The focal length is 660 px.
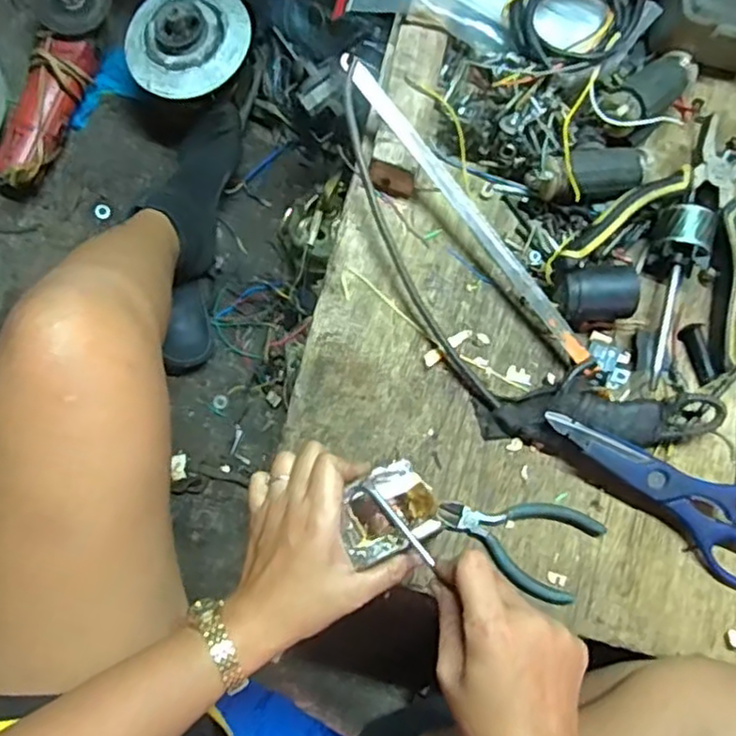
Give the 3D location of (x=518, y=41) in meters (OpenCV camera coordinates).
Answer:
(0.114, -0.250, 0.523)

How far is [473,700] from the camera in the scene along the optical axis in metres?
0.360

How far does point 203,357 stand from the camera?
795 millimetres

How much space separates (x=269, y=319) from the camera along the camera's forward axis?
0.829m

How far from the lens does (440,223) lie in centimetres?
54.6

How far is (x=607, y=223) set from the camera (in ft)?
1.662

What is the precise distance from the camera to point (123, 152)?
0.856 metres

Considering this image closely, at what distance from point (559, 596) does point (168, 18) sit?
0.733 m

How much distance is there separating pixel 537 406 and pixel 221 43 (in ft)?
1.874

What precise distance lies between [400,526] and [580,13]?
42.3cm

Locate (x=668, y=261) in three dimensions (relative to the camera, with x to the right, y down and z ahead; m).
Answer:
(0.230, -0.082, 0.531)

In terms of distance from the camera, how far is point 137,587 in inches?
16.12

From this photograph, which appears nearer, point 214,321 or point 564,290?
point 564,290

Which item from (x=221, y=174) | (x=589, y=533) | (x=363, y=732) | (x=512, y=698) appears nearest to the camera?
(x=512, y=698)

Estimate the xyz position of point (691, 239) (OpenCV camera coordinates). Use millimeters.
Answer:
(242, -96, 521)

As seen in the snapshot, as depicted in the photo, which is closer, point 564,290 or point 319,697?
point 564,290

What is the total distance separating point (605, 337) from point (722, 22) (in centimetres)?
26.4

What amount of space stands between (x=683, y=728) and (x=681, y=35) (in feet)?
1.696

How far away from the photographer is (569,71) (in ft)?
1.761

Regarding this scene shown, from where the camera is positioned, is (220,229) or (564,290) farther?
(220,229)

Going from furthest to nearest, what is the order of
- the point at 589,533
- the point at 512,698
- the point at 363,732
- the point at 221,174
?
the point at 221,174 > the point at 363,732 > the point at 589,533 > the point at 512,698

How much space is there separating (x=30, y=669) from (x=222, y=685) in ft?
0.385

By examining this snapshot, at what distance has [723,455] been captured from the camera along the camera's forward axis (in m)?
0.526
